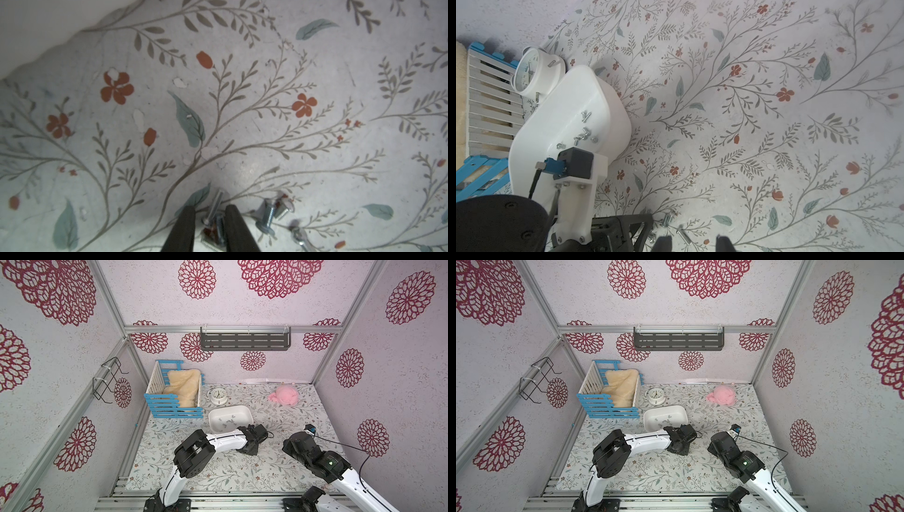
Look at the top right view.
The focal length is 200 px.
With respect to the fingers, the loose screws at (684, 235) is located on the left.
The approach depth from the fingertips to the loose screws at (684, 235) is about 122mm.
